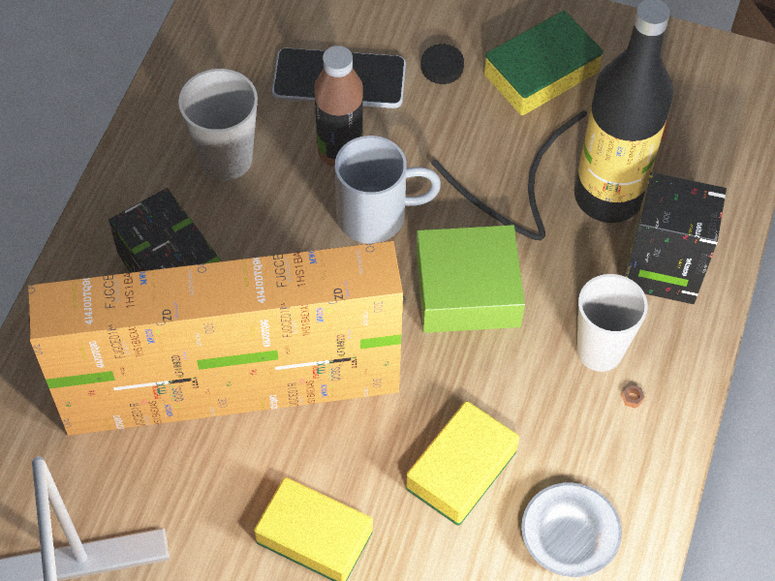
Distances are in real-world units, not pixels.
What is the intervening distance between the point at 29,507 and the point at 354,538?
1.045ft

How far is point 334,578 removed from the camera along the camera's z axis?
1445 millimetres

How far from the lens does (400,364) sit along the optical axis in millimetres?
1570

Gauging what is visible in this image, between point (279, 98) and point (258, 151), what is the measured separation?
0.239ft

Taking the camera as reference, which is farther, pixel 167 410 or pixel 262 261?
pixel 167 410

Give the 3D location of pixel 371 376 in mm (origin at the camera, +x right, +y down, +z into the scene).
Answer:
(-16, 84, 1513)

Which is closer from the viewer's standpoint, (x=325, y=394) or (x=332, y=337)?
(x=332, y=337)

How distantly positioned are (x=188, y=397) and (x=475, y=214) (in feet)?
1.250

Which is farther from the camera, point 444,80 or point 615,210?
point 444,80

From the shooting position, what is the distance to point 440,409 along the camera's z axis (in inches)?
60.85

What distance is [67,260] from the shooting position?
64.07 inches

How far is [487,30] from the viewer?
1.790m

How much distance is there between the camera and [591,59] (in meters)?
1.724

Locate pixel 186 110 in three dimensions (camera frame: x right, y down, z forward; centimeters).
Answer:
(-21.1, -18.9, 162.2)

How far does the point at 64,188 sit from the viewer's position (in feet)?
7.965

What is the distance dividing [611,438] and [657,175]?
0.265 meters

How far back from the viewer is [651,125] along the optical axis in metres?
1.512
